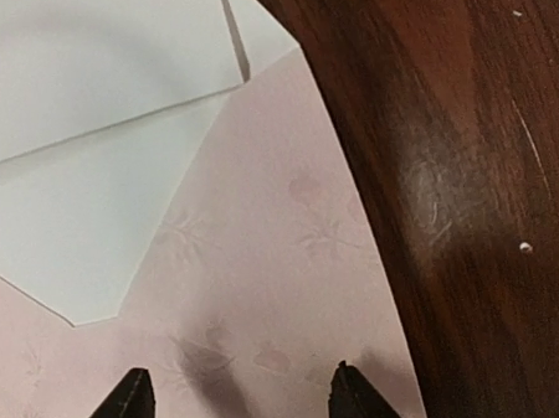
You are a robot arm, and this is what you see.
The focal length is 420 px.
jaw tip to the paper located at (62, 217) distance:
70 mm
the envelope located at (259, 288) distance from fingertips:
26 mm
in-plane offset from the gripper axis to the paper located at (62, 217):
left 53 mm, then up 26 mm
